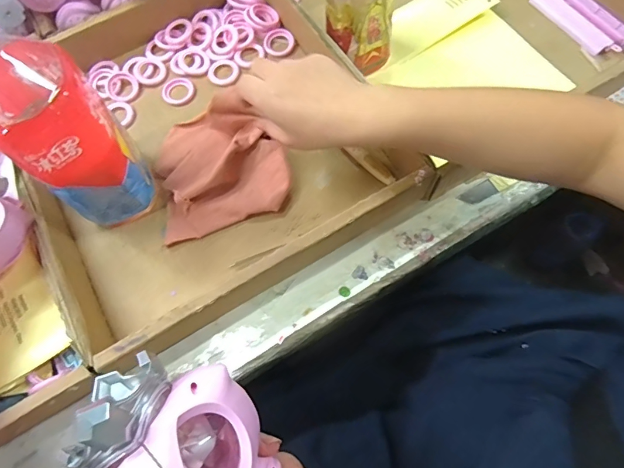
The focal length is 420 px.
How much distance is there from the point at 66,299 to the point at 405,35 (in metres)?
0.471

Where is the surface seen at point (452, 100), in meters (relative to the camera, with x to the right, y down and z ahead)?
(0.111, -0.105, 0.329)

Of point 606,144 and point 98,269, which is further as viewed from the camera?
point 98,269

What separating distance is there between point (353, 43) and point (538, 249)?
903 mm

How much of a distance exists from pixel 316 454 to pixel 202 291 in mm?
202

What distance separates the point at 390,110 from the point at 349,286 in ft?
0.560

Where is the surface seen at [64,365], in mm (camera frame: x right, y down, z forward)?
(-217, 116, 366)

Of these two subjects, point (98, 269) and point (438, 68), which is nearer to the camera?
point (98, 269)

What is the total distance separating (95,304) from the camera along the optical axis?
1.297 feet

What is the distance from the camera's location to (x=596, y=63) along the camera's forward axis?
1.604ft

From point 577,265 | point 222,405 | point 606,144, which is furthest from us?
point 577,265

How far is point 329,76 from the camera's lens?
1.118ft

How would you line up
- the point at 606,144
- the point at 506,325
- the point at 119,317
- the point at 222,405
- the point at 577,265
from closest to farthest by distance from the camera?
the point at 222,405 < the point at 606,144 < the point at 119,317 < the point at 506,325 < the point at 577,265

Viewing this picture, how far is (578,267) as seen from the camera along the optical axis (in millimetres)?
1081

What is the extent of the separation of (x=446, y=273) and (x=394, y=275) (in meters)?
0.106

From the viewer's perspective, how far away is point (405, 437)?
44.7 cm

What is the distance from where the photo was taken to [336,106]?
0.337 m

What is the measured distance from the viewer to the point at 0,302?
377mm

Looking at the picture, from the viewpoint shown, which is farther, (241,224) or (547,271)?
(547,271)

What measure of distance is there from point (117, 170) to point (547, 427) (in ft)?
1.300

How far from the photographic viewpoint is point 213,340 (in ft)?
1.288

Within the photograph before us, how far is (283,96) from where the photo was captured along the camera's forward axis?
34.8cm

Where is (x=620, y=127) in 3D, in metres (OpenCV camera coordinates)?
(0.218, -0.075, 0.294)
